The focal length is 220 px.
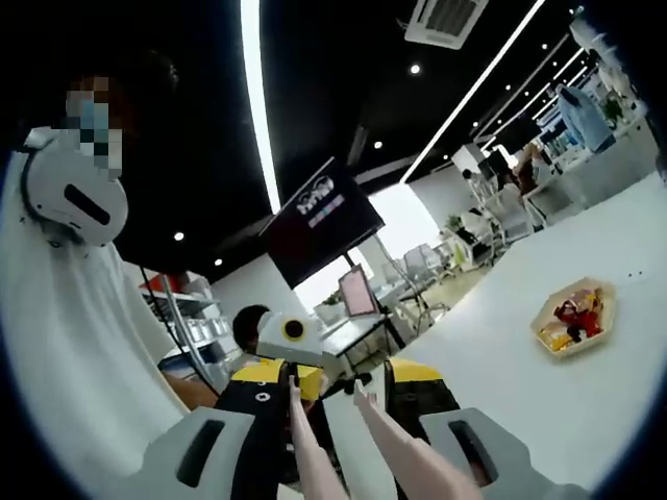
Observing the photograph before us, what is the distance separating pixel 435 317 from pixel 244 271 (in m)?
3.949

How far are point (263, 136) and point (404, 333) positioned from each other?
2658 mm

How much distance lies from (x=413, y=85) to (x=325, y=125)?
1.560m

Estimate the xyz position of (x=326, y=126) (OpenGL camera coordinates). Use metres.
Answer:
(-0.159, 1.913, -2.790)

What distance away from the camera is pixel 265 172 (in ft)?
7.479

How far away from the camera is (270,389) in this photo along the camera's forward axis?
73mm

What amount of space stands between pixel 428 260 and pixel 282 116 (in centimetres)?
375.9

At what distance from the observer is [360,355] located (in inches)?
121.24

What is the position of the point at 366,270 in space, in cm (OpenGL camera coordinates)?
(66.5, -27.7, -509.9)

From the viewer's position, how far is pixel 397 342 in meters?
1.011

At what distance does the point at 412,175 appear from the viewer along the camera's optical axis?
5.664 m

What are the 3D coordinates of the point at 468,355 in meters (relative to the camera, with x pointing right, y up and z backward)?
(0.311, -0.232, -0.421)

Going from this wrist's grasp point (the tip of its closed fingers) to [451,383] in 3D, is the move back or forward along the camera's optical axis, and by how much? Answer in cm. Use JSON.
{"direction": "forward", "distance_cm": 23.9}

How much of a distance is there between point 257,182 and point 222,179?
1.946 ft

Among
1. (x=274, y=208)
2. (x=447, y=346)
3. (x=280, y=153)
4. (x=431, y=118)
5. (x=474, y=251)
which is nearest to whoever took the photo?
(x=447, y=346)

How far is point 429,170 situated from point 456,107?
3045 mm

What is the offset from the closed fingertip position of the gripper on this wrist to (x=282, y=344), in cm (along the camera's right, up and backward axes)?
(-7.5, -4.4, -10.9)

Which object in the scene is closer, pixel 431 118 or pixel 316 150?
pixel 316 150

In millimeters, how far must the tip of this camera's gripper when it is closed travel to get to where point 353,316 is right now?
1025

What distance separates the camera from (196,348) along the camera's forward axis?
1.626 meters

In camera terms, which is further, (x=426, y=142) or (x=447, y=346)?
(x=426, y=142)

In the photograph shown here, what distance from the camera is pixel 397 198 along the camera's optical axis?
5654 millimetres

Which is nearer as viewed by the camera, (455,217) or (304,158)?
(304,158)

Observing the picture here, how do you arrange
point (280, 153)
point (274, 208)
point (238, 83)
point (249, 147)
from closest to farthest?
1. point (238, 83)
2. point (249, 147)
3. point (280, 153)
4. point (274, 208)

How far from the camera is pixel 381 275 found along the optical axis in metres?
5.077

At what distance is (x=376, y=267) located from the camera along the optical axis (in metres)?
5.129

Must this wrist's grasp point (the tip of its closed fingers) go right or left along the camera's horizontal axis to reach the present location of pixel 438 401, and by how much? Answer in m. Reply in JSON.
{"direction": "right", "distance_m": 0.026}
